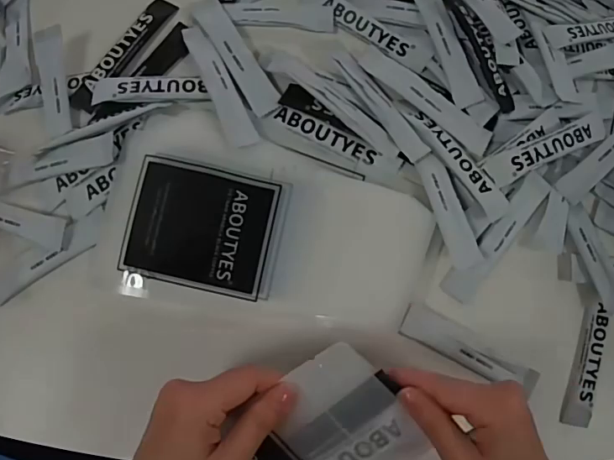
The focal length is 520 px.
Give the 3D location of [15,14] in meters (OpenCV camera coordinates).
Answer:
(-0.277, -0.203, 0.399)

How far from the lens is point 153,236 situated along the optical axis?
0.356m

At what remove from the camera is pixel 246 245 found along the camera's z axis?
369 mm

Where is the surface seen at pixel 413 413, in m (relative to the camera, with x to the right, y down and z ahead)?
(0.059, 0.103, 0.273)

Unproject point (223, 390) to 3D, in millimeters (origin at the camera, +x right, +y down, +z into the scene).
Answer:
(-44, 84, 259)

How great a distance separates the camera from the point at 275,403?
269mm

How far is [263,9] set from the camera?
40.9cm

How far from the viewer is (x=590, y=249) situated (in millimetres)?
375

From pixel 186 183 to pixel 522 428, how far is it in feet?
0.904

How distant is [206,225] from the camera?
36.5 cm

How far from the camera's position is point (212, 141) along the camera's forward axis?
36.9 cm

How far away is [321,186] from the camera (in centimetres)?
37.6

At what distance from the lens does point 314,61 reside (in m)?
0.407
